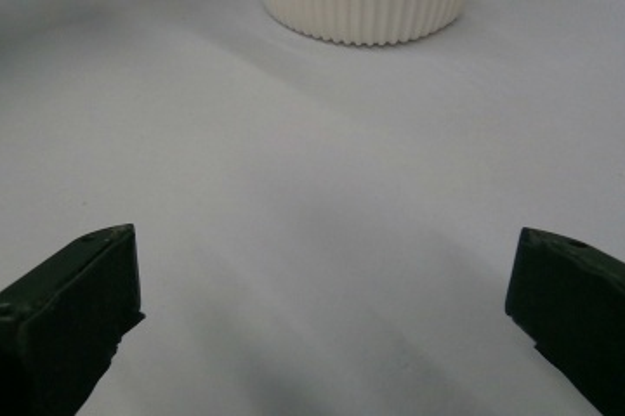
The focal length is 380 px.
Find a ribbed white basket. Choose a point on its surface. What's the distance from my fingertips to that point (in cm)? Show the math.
Where the fingertips would meet: pixel (313, 229), depth: about 11.2 cm
Ribbed white basket: pixel (360, 21), depth: about 22.1 cm
Ahead = object depth - fingertip depth = 22.1 - 11.2 = 10.9 cm
Right of the fingertips: about 3.6 cm
Down from the fingertips: about -11.6 cm
Distance = sqrt(ahead^2 + right^2 + down^2) = sqrt(10.9^2 + 3.6^2 + (-11.6)^2) = 16.3 cm
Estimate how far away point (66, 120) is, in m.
0.22
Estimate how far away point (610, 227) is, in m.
0.14
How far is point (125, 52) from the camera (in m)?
0.26
